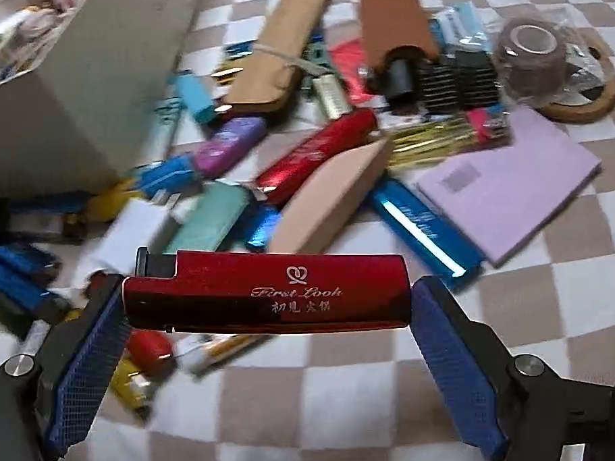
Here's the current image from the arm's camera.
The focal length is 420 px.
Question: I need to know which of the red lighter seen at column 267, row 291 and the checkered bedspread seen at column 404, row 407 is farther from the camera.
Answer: The checkered bedspread, by depth.

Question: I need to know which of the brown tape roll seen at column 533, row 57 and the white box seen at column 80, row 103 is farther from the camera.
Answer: The white box, by depth.

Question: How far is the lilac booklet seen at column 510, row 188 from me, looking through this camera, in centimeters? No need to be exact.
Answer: 19 cm from the camera.

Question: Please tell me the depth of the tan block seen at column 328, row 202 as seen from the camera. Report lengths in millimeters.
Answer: About 208 mm from the camera.

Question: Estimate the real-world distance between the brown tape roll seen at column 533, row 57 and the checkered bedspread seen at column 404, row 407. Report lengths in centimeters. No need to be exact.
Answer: I get 20 cm.

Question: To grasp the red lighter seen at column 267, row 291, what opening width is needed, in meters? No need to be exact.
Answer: Around 0.02 m across.

